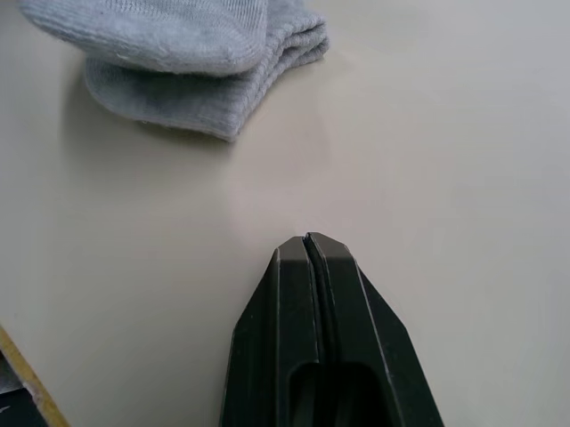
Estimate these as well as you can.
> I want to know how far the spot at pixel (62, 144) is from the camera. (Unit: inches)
5.0 inches
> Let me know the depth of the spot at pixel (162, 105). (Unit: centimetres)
11.5 centimetres
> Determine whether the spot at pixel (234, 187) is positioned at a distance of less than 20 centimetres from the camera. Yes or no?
Yes
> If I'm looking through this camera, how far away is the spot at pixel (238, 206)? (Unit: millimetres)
112 millimetres
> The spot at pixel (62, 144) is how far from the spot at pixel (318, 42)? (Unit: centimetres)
10.4 centimetres
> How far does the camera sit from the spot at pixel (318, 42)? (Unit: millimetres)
139 millimetres
